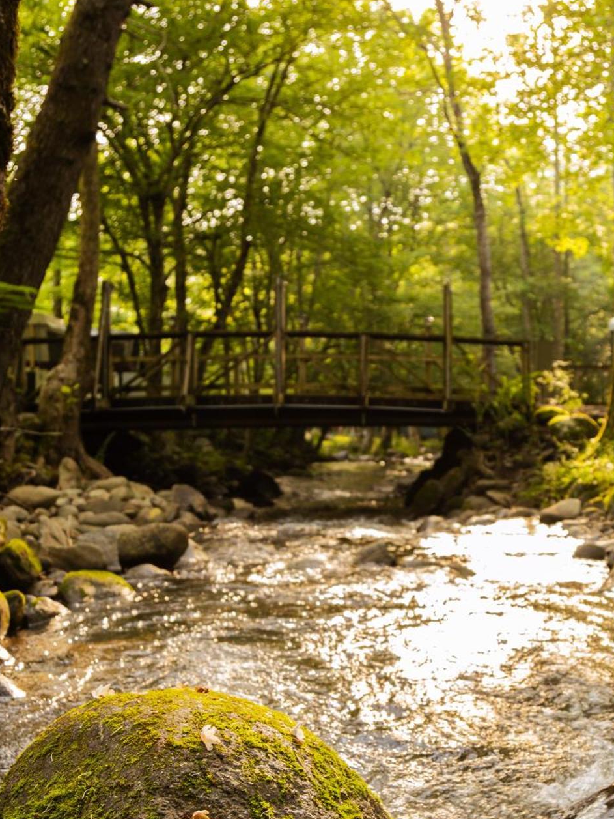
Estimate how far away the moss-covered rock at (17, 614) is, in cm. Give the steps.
Edges: (14, 589), (18, 631)
Actual span ≈ 29.5 cm
Apparent span = √((18 - 14)² + (631 - 589)²) = 42 px
Focal length ≈ 1010 px
Depth = focal length × actual span / apparent span = 1010 × 29.5 / 42 = 709.4 cm
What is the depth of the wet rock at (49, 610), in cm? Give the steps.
Edges: (23, 612), (69, 612)
Actual span ≈ 33.7 cm
Apparent span = 69 - 23 = 46 px
Depth = focal length × actual span / apparent span = 1010 × 33.7 / 46 = 739.9 cm
